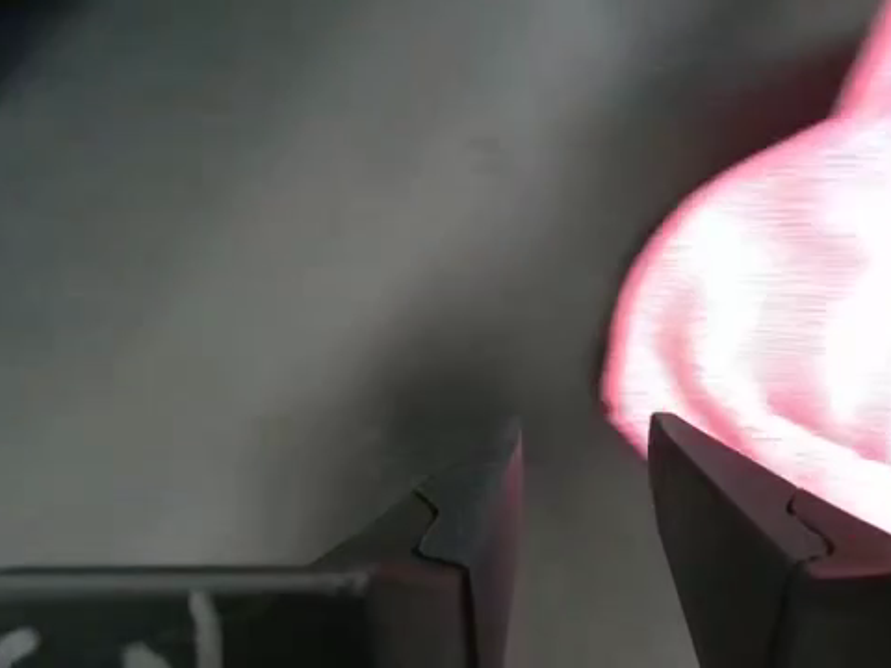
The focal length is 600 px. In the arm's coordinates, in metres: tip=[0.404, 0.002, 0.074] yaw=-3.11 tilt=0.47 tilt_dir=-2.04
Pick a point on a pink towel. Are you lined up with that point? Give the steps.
Pink towel: pixel (869, 314)
Going straight down, the gripper lands at: (509, 416)
Error right in the image ≈ 0.109 m
Error up in the image ≈ 0.031 m
Image right, in the arm's axes = (cos(yaw), sin(yaw)) = (cos(-3.11), sin(-3.11)) = (-1.000, -0.032)
Image up, in the arm's axes = (-sin(yaw), cos(yaw)) = (0.032, -1.000)
Move = error right × image right + error up × image up = 0.109 × (-1.000, -0.032) + 0.031 × (0.032, -1.000) = (-0.108, -0.034) m
Target = tip + move = (0.404, 0.002) + (-0.108, -0.034) = (0.296, -0.032) m
Length of the move = √((-0.108)² + (-0.034)²) = 0.113 m
Lined up (within 0.02 m)? 0.113 ≥ 0.02, so no
